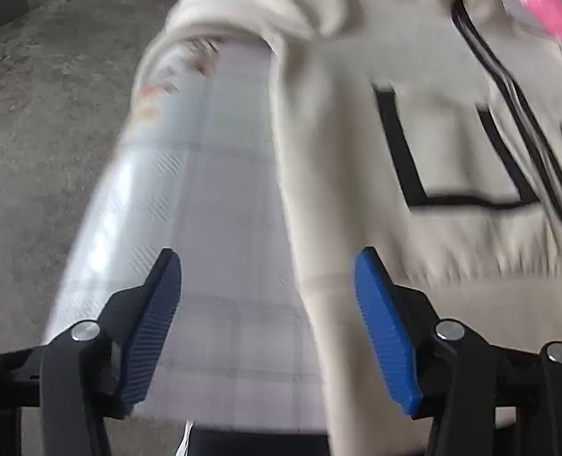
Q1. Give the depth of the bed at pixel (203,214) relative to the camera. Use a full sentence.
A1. The picture puts the bed at pixel (203,214) at a depth of 20.2 cm.

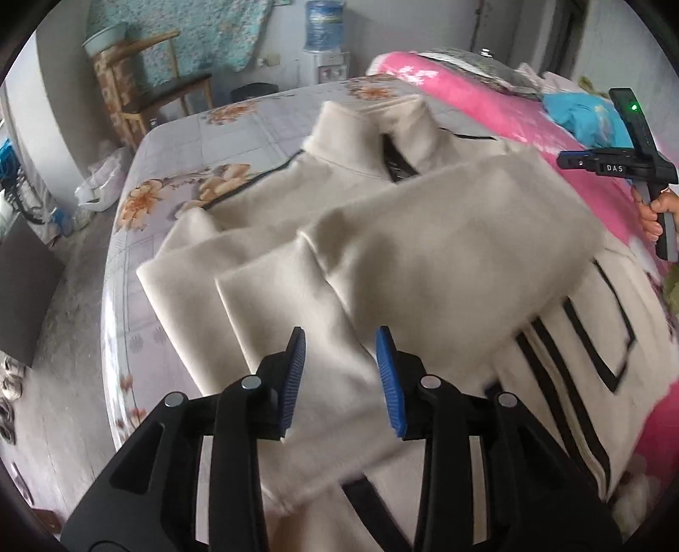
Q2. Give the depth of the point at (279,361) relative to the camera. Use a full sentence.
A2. The picture puts the point at (279,361) at a depth of 8.8 cm.

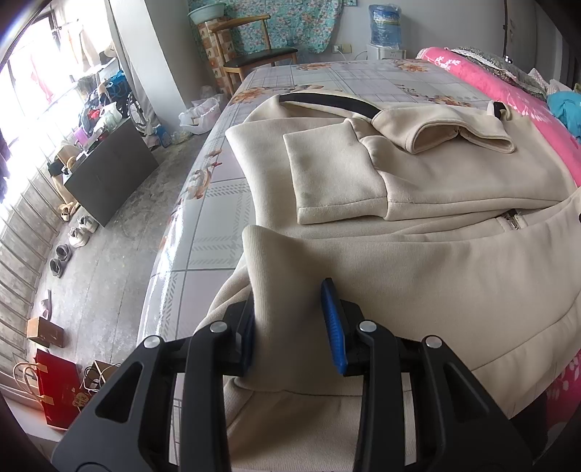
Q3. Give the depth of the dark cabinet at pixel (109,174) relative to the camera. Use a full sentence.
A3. The picture puts the dark cabinet at pixel (109,174) at a depth of 92.6 cm.

